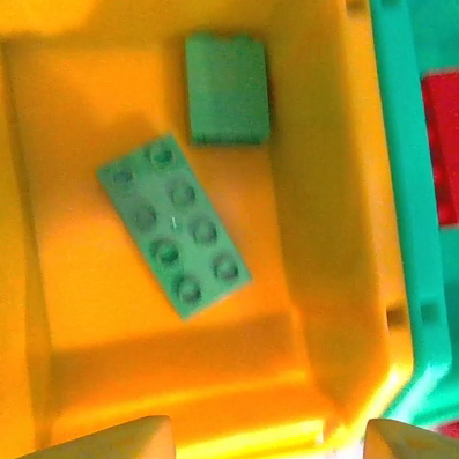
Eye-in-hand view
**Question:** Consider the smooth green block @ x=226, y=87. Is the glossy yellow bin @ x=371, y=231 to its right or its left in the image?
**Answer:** right

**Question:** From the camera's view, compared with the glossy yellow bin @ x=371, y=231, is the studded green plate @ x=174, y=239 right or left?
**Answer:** left

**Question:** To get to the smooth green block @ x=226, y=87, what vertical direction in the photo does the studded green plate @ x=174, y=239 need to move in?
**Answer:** up

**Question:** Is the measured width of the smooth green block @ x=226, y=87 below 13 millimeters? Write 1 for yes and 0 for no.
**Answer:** 0

